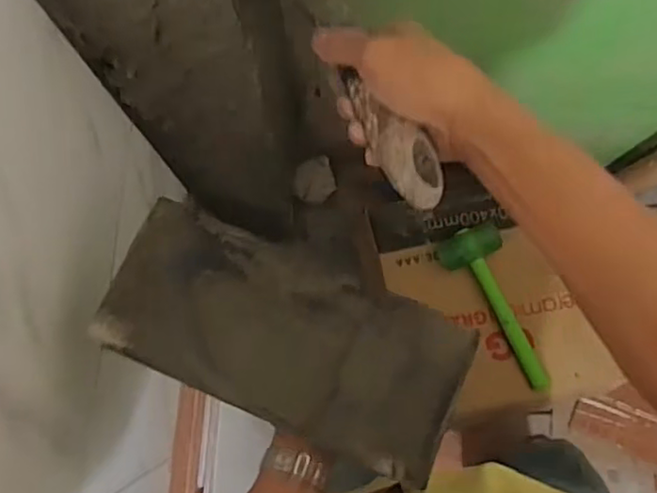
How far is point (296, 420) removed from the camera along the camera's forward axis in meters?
0.522

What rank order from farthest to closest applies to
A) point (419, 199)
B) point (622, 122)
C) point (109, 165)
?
point (622, 122) → point (109, 165) → point (419, 199)

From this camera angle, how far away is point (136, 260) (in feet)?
1.724

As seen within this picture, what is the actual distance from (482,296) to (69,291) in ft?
2.614

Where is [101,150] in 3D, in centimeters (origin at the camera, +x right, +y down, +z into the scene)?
(-21.9, -9.3, 61.5)

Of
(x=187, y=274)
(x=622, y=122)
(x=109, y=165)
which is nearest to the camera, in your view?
(x=187, y=274)

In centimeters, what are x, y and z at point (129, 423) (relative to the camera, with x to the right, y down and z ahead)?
(-24.2, 21.6, 77.6)

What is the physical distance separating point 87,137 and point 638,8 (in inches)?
27.14

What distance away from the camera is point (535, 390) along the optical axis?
3.789 feet

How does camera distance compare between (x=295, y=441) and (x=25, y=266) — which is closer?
(x=25, y=266)

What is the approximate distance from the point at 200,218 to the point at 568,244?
30.4 centimetres

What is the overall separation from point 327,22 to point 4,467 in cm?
40.2

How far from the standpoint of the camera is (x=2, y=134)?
1.408 feet

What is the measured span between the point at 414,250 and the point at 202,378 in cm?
74.0

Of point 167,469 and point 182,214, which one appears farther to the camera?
point 167,469

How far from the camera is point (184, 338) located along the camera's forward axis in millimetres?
524

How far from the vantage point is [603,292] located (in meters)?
0.370

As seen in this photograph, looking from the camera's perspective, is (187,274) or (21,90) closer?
(21,90)

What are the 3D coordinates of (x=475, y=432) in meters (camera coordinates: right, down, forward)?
(0.324, 0.409, 1.404)

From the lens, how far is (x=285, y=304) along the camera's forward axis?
0.535 meters

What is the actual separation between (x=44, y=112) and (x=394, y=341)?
0.338 meters

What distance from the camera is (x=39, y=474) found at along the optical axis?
529mm

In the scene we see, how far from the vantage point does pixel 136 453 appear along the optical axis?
0.813 metres
